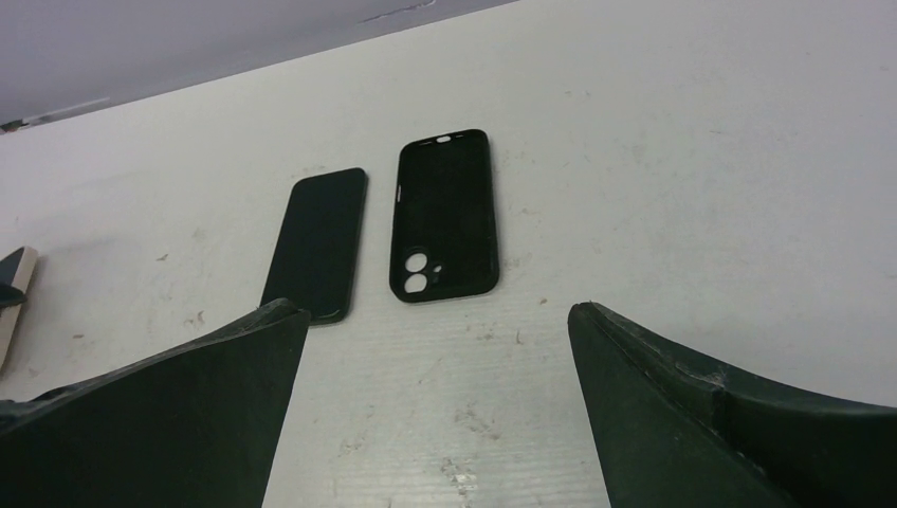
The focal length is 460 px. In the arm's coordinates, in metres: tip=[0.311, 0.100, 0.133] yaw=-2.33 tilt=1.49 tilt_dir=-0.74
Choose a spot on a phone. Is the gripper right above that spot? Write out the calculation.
Phone: at (315, 251)
Spot straight below the gripper: (508, 418)
Offset right in the picture: about -0.139 m
Offset up in the picture: about 0.137 m
Picture right, in the arm's axes = (cos(yaw), sin(yaw)) = (cos(-2.33), sin(-2.33)) = (-0.688, -0.725)
Picture up, in the arm's axes = (-sin(yaw), cos(yaw)) = (0.725, -0.688)
Move = offset right * picture right + offset up * picture up = -0.139 * (-0.688, -0.725) + 0.137 * (0.725, -0.688) = (0.195, 0.007) m
New position = tip + move = (0.311, 0.100) + (0.195, 0.007) = (0.506, 0.107) m
Length of the move = sqrt(0.195^2 + 0.007^2) = 0.195 m
Lined up (within 0.02 m)? 0.195 >= 0.02, so no
